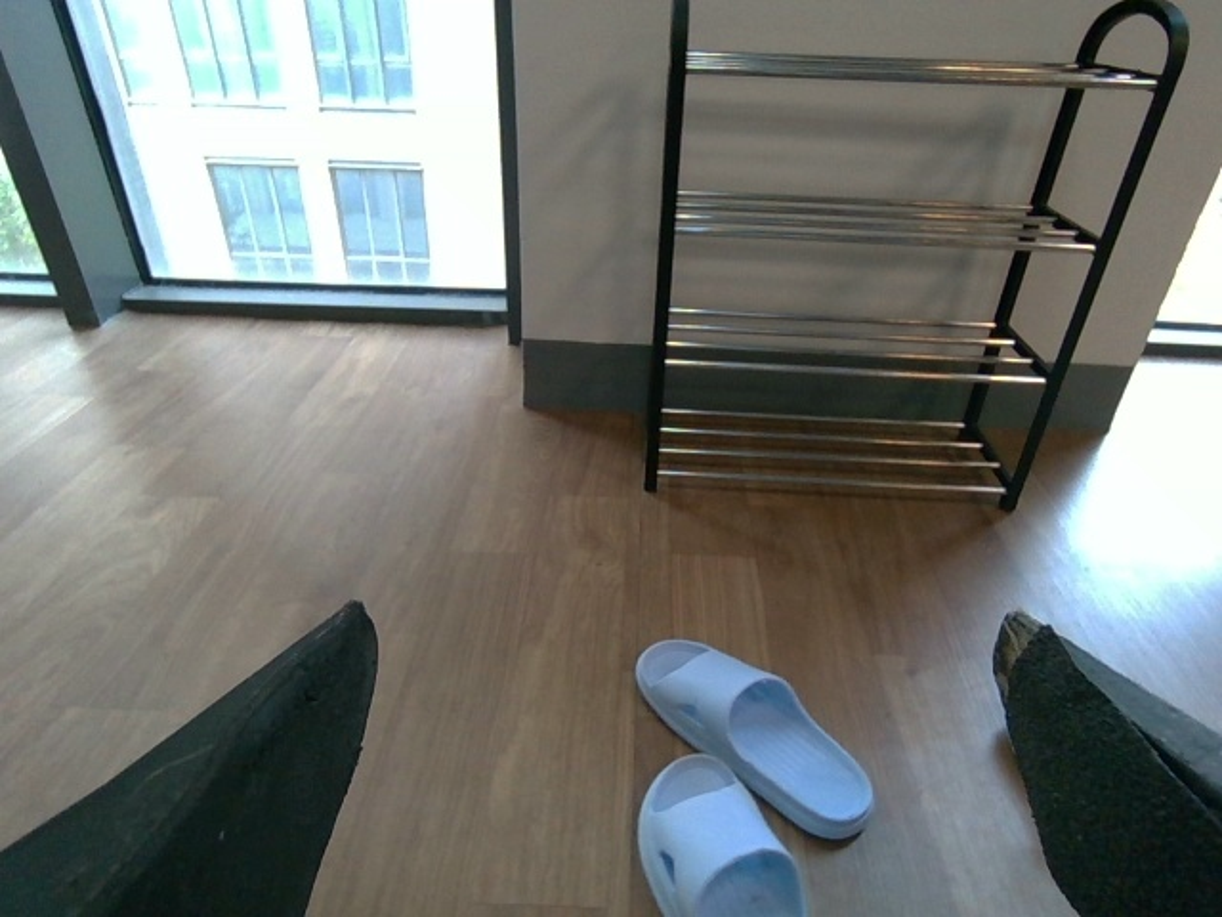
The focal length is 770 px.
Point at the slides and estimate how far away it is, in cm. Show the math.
Position in the image: (755, 734)
Opposite edges: (651, 647), (869, 812)
Apparent size = √((869 - 651)² + (812 - 647)²) = 273 px
True size ≈ 23.9 cm
Depth = focal length · true size / apparent size = 770 · 23.9 / 273 = 67.4 cm
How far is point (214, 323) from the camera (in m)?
1.55
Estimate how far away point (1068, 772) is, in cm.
8.3
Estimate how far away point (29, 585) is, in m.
0.85
